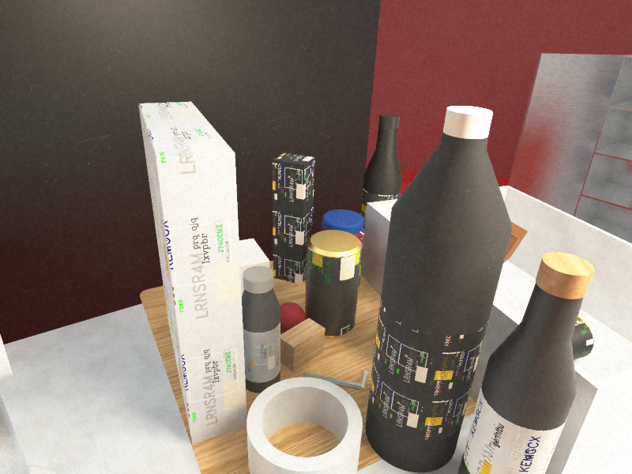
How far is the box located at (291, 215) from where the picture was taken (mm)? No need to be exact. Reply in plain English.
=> Roughly 631 mm from the viewpoint.
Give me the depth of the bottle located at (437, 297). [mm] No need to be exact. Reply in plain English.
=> About 324 mm.
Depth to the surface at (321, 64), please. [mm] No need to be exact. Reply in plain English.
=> That's 969 mm.
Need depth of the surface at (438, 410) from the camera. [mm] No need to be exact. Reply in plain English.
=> Roughly 372 mm.
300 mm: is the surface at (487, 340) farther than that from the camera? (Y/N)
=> Y
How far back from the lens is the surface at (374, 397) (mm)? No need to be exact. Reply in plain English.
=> It's roughly 409 mm from the lens.
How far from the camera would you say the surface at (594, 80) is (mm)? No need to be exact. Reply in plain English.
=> It's roughly 1892 mm from the lens.
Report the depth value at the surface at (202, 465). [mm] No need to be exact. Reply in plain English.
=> Roughly 406 mm from the viewpoint.
